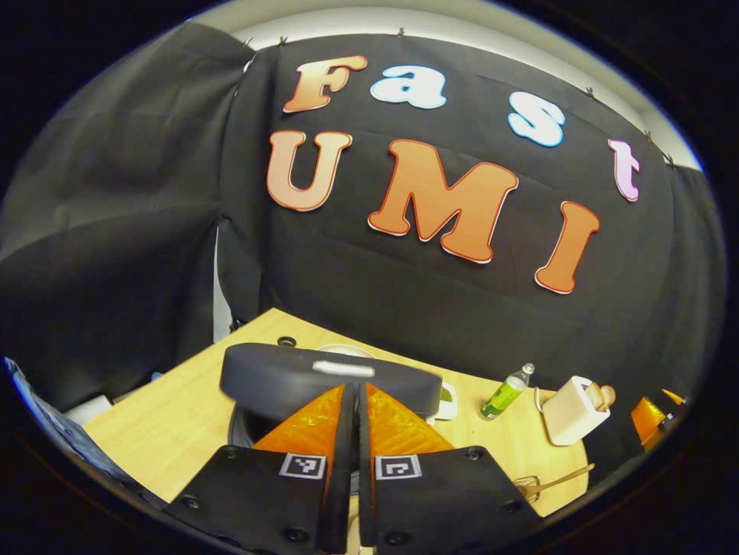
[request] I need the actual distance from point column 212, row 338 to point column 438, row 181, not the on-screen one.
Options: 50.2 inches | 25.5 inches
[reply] 50.2 inches
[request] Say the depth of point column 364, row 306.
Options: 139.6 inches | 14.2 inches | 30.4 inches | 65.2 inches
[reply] 30.4 inches
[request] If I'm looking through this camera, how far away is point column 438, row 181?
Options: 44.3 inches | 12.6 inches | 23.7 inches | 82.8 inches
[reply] 23.7 inches
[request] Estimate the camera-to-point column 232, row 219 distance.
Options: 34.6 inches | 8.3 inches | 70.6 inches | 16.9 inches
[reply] 34.6 inches
